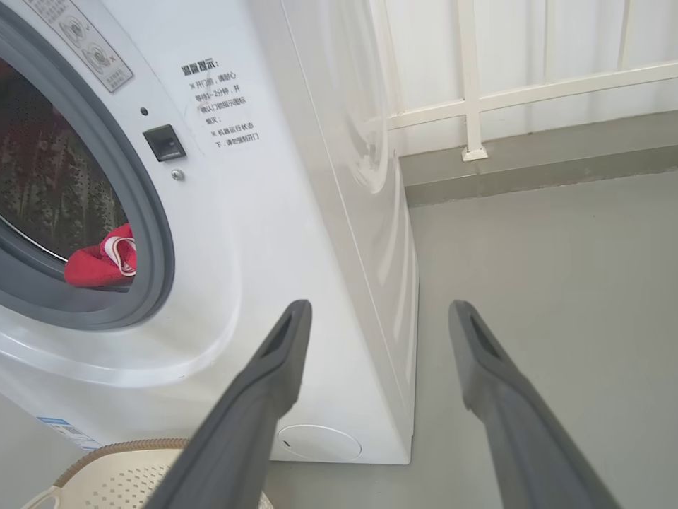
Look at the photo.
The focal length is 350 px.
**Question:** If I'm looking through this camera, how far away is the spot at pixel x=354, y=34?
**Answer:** 35.2 cm

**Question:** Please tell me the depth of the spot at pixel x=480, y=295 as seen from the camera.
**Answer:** 62.3 cm

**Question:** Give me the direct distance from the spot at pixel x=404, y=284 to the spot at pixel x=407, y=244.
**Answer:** 10.5 cm

